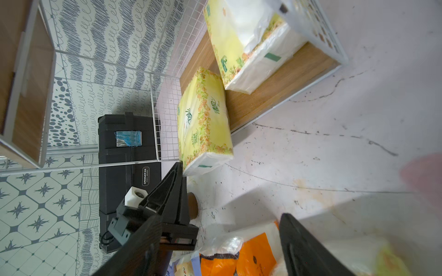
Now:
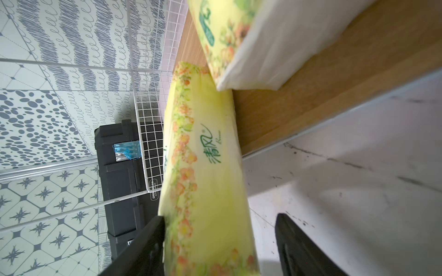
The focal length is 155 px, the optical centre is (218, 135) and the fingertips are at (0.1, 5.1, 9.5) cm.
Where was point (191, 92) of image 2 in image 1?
[206, 82]
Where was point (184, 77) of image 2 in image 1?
[202, 74]
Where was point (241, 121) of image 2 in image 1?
[231, 110]
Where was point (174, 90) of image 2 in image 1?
[196, 80]
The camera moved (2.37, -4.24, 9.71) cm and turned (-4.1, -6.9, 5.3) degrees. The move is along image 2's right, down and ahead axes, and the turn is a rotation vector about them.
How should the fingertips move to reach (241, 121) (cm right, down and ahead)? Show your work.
Same point in image 1: (231, 110)
Lens distortion: small, but non-square pixels can throw off triangulation
Depth ≈ 13.1 cm
Right of the camera = (x - centre x) · depth / focal length = (241 - 218) · 13.1 / 155 = 1.9 cm
Down from the camera = (y - centre y) · depth / focal length = (121 - 135) · 13.1 / 155 = -1.2 cm
Offset = (right, down, depth) - fingertips = (1.9, -1.2, 13.1) - (0.1, 5.1, 9.5) = (1.8, -6.3, 3.6) cm
Between the fingers? no
